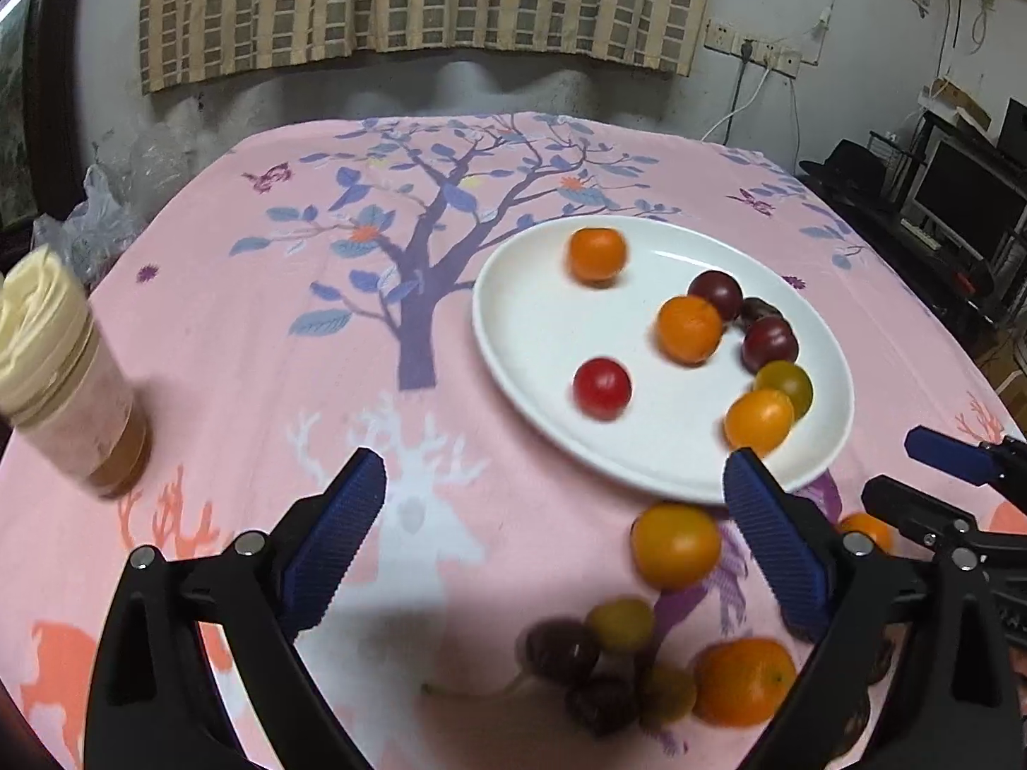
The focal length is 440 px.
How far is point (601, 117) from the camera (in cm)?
104.6
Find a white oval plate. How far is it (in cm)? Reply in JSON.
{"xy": [537, 324], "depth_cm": 27.7}
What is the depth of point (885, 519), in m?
0.125
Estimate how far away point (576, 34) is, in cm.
85.9
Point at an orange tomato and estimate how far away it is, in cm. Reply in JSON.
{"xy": [691, 327], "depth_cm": 25.4}
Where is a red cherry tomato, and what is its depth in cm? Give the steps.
Location: (600, 388)
Opposite edges: (580, 366), (623, 409)
Apparent size = sqrt((623 - 580)**2 + (409 - 366)**2) = 61 px
Real size ~ 3.1 cm
Distance = focal length * real size / apparent size = 440 * 3.1 / 61 = 22.4 cm
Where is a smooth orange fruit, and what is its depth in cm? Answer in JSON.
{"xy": [674, 541], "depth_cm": 15.9}
